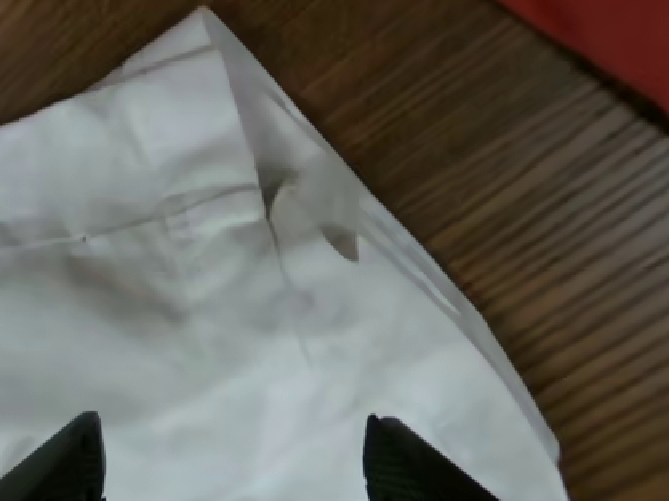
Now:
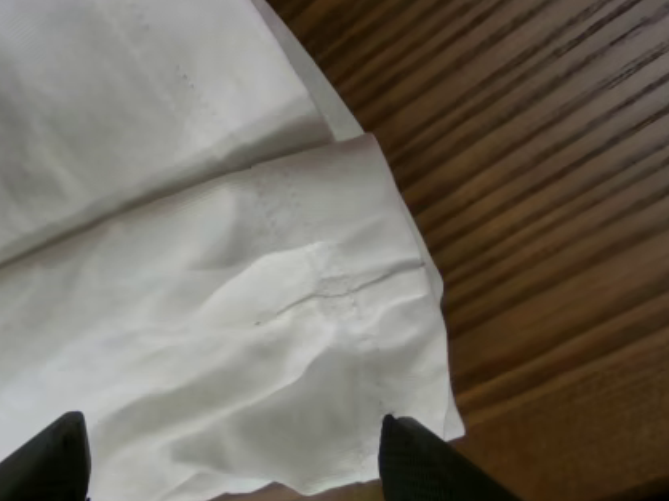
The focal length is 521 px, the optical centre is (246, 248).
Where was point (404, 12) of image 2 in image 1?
[494, 252]
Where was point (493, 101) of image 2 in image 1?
[571, 319]
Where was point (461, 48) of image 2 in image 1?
[542, 279]
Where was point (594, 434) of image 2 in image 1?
out of view
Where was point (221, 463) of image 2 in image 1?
out of view
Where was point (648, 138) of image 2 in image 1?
out of view
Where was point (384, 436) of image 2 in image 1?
on the gripper
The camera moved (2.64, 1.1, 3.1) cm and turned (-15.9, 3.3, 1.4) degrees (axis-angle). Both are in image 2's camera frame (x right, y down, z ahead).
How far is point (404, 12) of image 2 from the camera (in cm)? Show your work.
Same point in image 1: (494, 252)
Lens distortion: small
Without the rotation = (494, 252) rotated by (15.9, -3.3, -1.4) degrees = (465, 100)
Parallax in y = 100 - 12 = 88 px
Pixels from centre = 100 - 248 = -148 px
Depth = (focal length * move down - pixels from centre * move ahead) / parallax = (521 * 1.1 - (-148) * 3.1) / 88 = (573.1 - (-458.8)) / 88 = 1031.9 / 88 = 11.7 cm
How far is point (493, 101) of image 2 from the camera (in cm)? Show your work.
Same point in image 1: (571, 319)
Lens distortion: small
Without the rotation = (571, 319) rotated by (15.9, -3.3, -1.4) degrees = (531, 166)
Parallax in y = 166 - 101 = 65 px
Pixels from centre = 166 - 248 = -82 px
Depth = (focal length * move down - pixels from centre * move ahead) / parallax = (521 * 1.1 - (-82) * 3.1) / 65 = (573.1 - (-254.2)) / 65 = 827.3 / 65 = 12.7 cm
